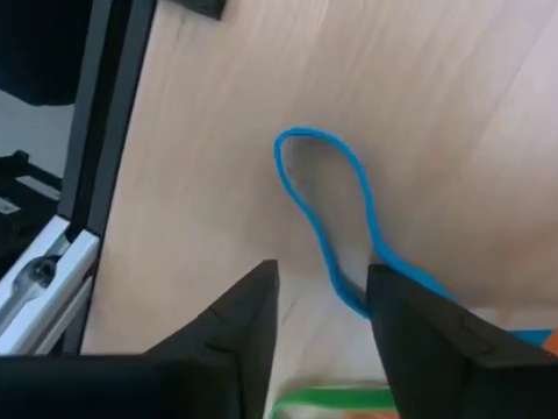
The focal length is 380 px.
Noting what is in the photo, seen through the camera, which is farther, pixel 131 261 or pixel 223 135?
pixel 131 261

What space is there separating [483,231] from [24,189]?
0.322 m

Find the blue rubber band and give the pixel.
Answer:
(350,292)

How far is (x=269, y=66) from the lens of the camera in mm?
95

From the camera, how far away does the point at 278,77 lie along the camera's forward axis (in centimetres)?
9.5

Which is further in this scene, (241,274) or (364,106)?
(241,274)

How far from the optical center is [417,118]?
8.8 cm

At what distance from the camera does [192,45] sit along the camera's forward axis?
0.099 m

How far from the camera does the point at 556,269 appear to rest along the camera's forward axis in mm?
88

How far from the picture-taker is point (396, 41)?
0.085 meters

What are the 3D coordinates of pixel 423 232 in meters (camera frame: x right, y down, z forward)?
(0.037, 0.006, 0.095)

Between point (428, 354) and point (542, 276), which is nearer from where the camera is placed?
point (428, 354)

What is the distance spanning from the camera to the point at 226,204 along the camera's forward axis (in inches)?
4.27

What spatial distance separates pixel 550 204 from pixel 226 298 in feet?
0.254

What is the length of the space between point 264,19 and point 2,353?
122 millimetres

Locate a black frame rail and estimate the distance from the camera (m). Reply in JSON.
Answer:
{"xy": [112, 139], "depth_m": 0.113}

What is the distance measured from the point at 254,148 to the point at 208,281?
0.044 m

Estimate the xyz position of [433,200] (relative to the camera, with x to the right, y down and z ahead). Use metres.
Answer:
(0.038, -0.002, 0.092)

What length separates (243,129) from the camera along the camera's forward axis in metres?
0.101
